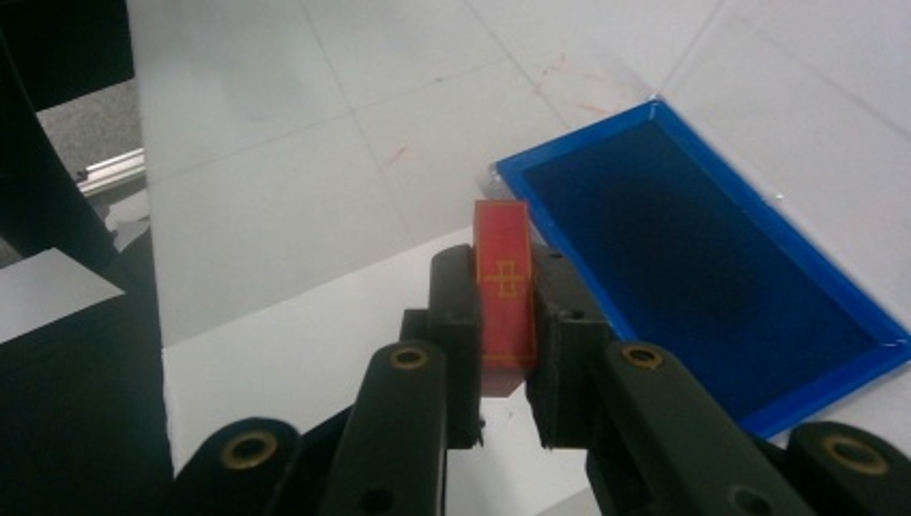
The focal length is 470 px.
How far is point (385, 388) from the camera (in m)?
0.064
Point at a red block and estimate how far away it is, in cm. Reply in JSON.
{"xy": [501, 216], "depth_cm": 10.0}
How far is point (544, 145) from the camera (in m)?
0.201
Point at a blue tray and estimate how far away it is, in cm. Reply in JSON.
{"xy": [712, 284], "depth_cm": 16.3}
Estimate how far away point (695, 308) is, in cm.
15.9
